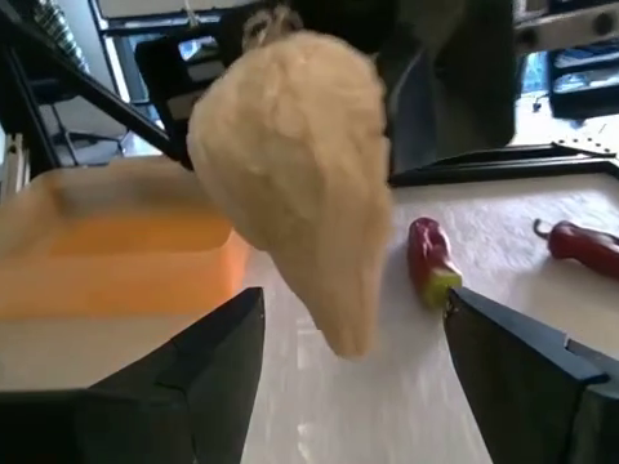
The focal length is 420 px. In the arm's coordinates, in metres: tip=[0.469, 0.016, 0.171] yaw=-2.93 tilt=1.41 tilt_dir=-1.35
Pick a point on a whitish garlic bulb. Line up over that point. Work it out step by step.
Whitish garlic bulb: at (290, 143)
Spot straight below the gripper: (362, 304)
Error right in the image ≈ -0.014 m
Error up in the image ≈ -0.016 m (measured parallel to the ground, though from here the point appears above the landing spot)
Image right, in the arm's axes = (cos(yaw), sin(yaw)) = (cos(-2.93), sin(-2.93)) = (-0.978, -0.210)
Image up, in the arm's axes = (-sin(yaw), cos(yaw)) = (0.210, -0.978)
Move = error right × image right + error up × image up = -0.014 × (-0.978, -0.210) + (-0.016) × (0.210, -0.978) = (0.010, 0.019) m
Target = tip + move = (0.469, 0.016) + (0.010, 0.019) = (0.479, 0.035) m
Distance to move = √(0.010² + 0.019²) = 0.021 m
Already lined up (within 0.02 m)? 0.021 ≥ 0.02, so no
